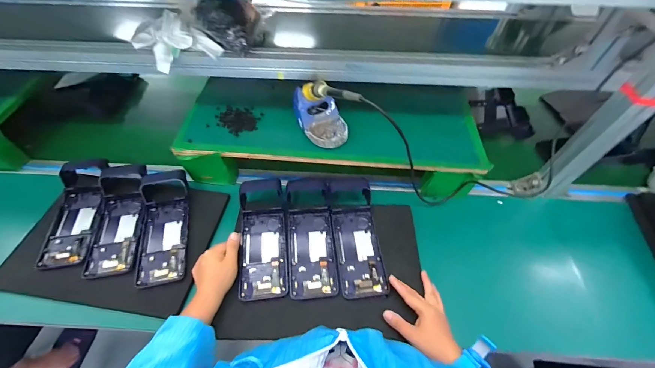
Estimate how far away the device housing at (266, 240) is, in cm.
51.7
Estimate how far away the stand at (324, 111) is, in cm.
53.4
